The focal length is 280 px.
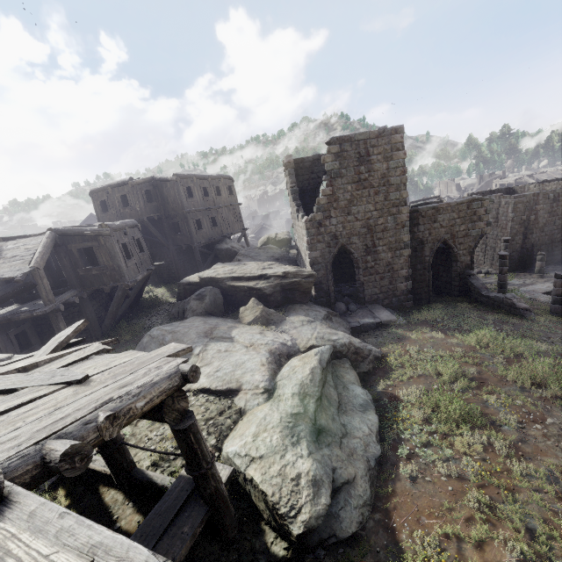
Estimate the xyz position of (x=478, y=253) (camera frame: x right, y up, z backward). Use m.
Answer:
(20.77, 2.91, -29.61)

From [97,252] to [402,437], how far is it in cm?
1471

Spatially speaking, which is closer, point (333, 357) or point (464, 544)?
point (464, 544)

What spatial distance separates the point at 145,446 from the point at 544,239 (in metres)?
34.7

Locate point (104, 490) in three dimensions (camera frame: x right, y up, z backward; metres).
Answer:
(-3.78, -4.47, -6.00)

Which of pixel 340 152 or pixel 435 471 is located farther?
pixel 340 152

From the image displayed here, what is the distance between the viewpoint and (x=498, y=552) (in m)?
4.87

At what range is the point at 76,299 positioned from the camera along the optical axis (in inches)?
505

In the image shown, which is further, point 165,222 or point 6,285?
point 165,222

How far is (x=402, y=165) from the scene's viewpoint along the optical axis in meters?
15.4

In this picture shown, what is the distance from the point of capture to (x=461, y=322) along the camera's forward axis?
1426cm

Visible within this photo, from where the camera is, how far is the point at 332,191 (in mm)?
15492

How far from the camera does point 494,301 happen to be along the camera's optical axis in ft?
54.7

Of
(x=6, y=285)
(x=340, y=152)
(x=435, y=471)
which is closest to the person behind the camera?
(x=435, y=471)

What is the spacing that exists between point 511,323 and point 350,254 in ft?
28.7

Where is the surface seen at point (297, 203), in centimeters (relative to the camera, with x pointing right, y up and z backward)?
(106, 506, -1828)

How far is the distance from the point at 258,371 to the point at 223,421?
1.66 meters

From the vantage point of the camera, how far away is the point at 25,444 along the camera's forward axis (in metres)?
2.69

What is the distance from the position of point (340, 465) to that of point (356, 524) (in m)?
1.04

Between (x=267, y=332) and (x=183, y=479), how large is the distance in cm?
671

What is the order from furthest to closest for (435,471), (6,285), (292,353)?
(6,285), (292,353), (435,471)

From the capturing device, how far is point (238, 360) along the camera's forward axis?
368 inches

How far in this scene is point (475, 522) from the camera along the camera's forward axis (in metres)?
5.27
